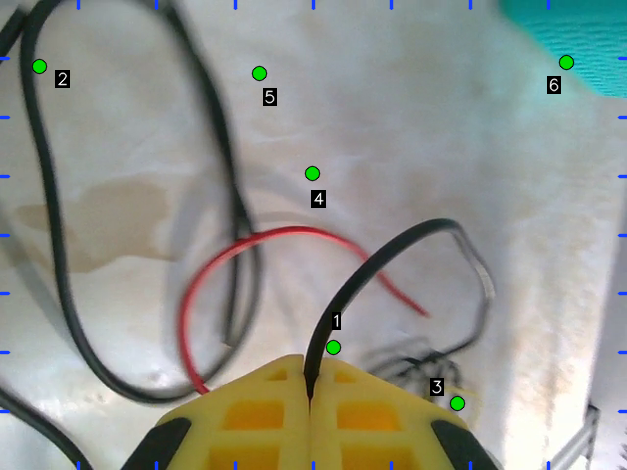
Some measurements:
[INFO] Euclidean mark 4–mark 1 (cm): 8.3
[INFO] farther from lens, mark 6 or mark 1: mark 6
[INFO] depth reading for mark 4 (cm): 15.9
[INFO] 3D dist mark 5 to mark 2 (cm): 6.6
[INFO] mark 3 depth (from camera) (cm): 27.3
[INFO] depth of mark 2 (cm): 9.8
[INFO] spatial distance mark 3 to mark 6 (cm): 25.6
